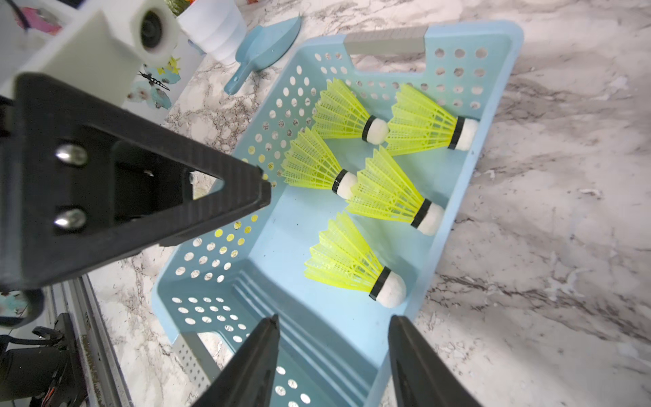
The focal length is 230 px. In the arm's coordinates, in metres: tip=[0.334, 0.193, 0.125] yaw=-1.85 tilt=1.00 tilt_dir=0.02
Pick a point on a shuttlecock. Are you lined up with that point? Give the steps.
Shuttlecock: at (342, 119)
Going straight down, the gripper lands at: (387, 330)
Offset right in the picture ≈ -0.018 m
Offset up in the picture ≈ 0.188 m
Picture right, in the arm's axes = (cos(yaw), sin(yaw)) = (cos(-1.85), sin(-1.85)) = (-0.276, -0.961)
Picture up, in the arm's axes = (-sin(yaw), cos(yaw)) = (0.961, -0.276)
Move = offset right × picture right + offset up × picture up = -0.018 × (-0.276, -0.961) + 0.188 × (0.961, -0.276) = (0.186, -0.035) m
Target = tip + move = (0.334, 0.193) + (0.186, -0.035) = (0.520, 0.158) m
Length of the move = √(0.186² + (-0.035)²) = 0.189 m
Lined up (within 0.02 m)? 0.189 ≥ 0.02, so no
